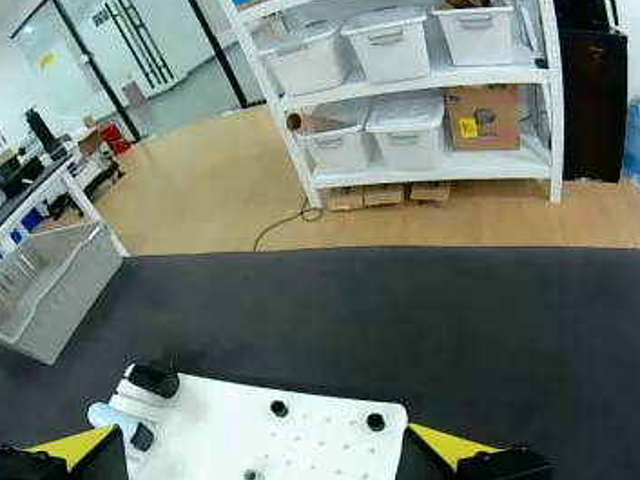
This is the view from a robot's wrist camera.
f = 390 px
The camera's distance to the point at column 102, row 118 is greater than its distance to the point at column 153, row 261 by 3.6m.
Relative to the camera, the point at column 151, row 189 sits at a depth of 2.9m.
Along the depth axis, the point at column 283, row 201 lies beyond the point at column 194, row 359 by 1.7m.
